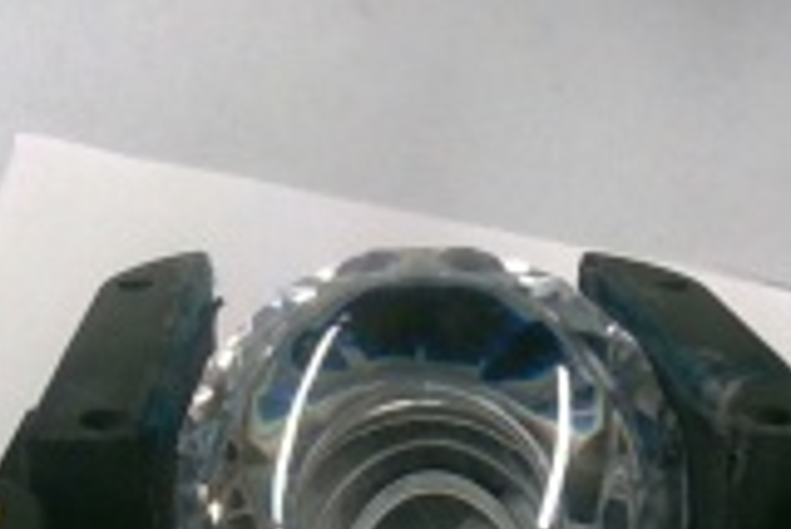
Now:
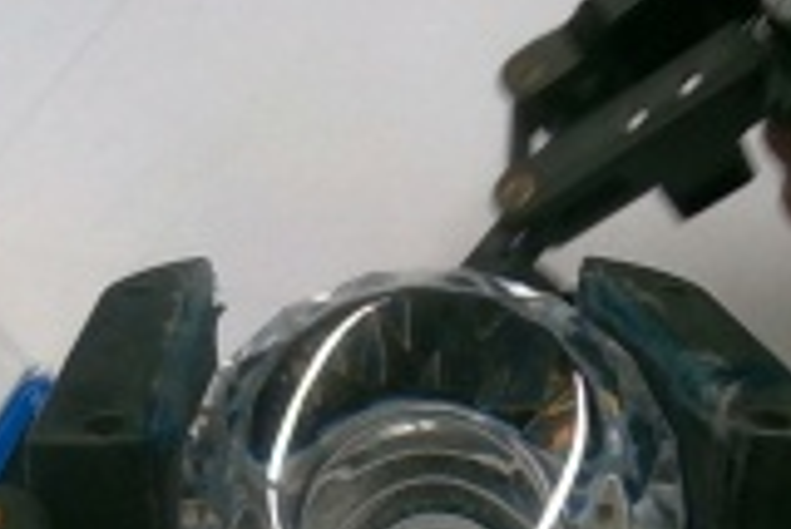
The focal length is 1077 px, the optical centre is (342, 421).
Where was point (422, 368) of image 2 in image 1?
moved
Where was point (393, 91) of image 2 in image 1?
out of view
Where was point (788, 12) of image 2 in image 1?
out of view
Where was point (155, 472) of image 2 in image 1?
on the gripper
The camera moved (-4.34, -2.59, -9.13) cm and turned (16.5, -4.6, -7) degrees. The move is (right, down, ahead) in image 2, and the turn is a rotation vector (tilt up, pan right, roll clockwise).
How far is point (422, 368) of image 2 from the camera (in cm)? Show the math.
In image 1: it moved, so can't triangulate
Depth ~ 10.0 cm
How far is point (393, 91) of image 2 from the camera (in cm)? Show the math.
In image 1: out of view, so can't triangulate
Depth ~ 35.8 cm
